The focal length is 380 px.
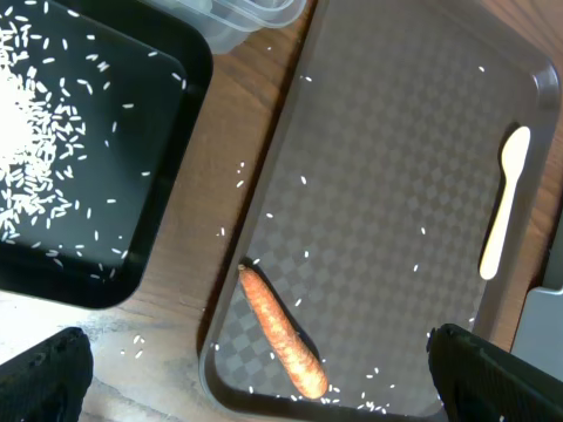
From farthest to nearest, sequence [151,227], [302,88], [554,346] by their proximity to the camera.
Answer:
1. [554,346]
2. [302,88]
3. [151,227]

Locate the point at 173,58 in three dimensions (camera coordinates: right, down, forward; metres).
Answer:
(-0.077, -0.109, 0.265)

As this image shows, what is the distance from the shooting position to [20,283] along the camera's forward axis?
222 millimetres

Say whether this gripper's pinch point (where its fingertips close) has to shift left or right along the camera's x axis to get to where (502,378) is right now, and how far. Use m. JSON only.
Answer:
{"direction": "right", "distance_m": 0.047}

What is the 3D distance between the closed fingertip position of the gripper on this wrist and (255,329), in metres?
0.224

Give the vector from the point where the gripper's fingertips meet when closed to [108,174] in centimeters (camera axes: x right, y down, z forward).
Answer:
(-11.2, -5.9, 16.0)

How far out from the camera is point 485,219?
0.407m

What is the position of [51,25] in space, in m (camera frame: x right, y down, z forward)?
(-0.148, -0.120, 0.234)

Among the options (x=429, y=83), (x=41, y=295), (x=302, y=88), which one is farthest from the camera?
(x=429, y=83)

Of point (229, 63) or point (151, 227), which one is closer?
point (151, 227)

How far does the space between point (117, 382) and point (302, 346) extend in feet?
0.464

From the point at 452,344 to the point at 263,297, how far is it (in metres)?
0.215

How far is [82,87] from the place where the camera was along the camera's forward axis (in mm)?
244

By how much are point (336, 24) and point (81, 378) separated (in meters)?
0.318

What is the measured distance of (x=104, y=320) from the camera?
0.866 ft

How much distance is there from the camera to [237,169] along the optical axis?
29.6cm

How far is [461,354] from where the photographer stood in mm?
85

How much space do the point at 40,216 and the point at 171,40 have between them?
0.146 m

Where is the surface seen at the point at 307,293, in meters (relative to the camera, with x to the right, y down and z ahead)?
(0.022, 0.070, 0.327)

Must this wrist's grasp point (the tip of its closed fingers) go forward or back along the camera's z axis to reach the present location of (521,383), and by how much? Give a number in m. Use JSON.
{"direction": "back", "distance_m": 0.028}

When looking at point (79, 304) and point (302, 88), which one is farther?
point (302, 88)

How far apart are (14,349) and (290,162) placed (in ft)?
0.781

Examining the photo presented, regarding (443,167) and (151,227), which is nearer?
(151,227)

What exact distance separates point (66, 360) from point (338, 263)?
27.4 cm

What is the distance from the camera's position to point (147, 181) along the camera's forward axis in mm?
266

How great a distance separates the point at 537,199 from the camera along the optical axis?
442mm

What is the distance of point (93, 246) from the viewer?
10.00 inches
